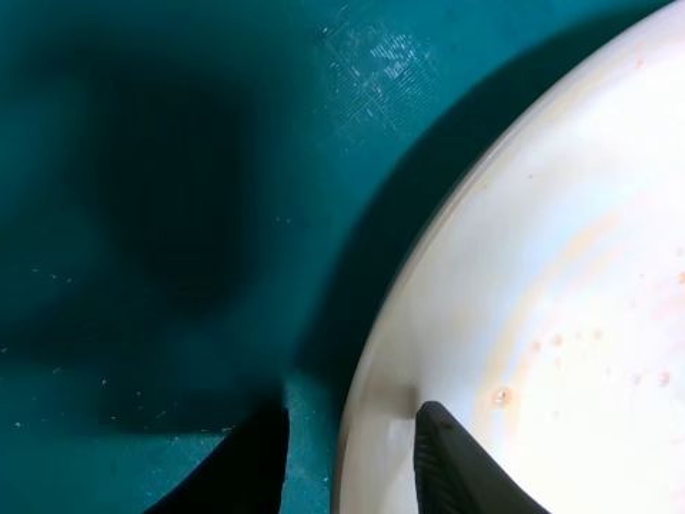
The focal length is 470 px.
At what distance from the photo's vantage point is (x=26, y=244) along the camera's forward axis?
0.078 metres

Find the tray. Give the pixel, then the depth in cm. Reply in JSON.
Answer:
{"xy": [535, 286], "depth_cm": 10.0}

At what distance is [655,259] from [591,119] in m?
0.038

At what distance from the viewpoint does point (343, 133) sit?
0.084 meters

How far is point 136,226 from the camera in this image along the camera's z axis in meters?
0.081

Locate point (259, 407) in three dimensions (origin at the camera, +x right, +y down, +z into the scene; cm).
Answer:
(-1.7, 3.1, 9.5)

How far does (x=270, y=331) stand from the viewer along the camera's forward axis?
0.300 feet

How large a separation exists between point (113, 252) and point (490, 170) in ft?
0.235

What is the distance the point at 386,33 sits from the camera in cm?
8.1

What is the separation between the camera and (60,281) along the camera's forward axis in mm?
81

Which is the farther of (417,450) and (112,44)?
(417,450)

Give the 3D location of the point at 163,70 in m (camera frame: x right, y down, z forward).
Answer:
(-0.029, -0.030, 0.075)

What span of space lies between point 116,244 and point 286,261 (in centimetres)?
3.0

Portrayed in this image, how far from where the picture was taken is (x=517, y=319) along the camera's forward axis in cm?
10.1

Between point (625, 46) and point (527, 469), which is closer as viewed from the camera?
point (625, 46)

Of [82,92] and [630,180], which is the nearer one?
[82,92]

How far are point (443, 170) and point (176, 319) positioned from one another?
0.058 m

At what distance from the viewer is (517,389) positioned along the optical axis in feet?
0.345
